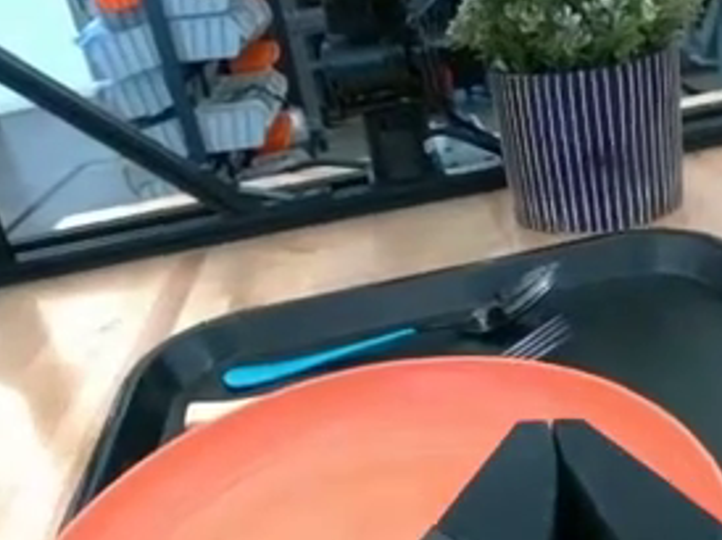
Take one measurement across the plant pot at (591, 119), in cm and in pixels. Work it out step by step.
Real span ≈ 12.1 cm
Edge pixels: (503, 158), (681, 134)
Span in the image = √((681 − 503)² + (158 − 134)²) = 180 px
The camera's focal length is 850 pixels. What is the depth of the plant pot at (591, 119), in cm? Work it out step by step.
Depth = focal length × real span ÷ span in the image = 850 × 12.1 ÷ 180 = 57.1 cm
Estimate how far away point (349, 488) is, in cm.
35.8
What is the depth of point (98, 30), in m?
2.539
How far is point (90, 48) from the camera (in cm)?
258.5
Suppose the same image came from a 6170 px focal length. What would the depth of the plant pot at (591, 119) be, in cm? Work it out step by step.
Depth = focal length × real span ÷ span in the image = 6170 × 12.1 ÷ 180 = 414.8 cm
